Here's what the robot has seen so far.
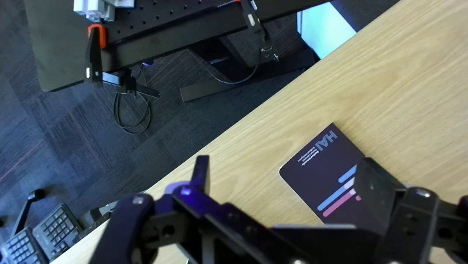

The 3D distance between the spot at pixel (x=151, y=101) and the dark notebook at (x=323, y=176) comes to 41.8 inches.
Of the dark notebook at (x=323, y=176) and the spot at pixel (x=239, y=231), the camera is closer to the spot at pixel (x=239, y=231).
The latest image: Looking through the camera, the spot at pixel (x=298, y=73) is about 47.1 inches away.
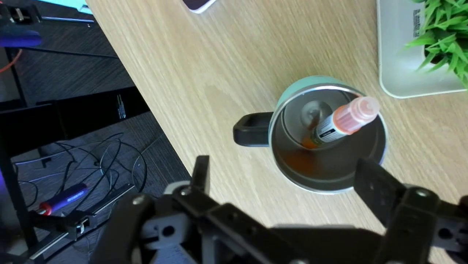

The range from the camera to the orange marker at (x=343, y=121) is 7.7 inches.
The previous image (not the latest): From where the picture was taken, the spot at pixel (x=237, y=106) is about 49.1 inches away.
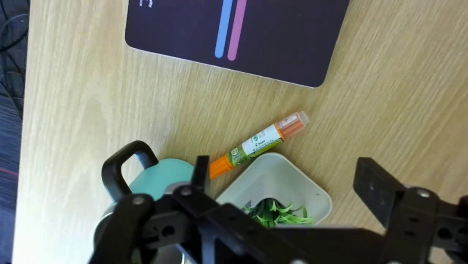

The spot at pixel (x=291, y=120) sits 11.5 inches from the camera.
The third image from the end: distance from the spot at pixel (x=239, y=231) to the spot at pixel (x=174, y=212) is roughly 1.4 inches
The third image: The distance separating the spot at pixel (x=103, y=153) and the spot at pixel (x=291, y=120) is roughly 9.2 inches.
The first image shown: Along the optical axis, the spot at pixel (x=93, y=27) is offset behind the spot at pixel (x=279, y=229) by 14.4 inches.
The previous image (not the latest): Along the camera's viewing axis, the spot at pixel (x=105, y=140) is 46.8 inches out.
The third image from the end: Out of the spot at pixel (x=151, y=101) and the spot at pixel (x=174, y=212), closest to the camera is the spot at pixel (x=174, y=212).
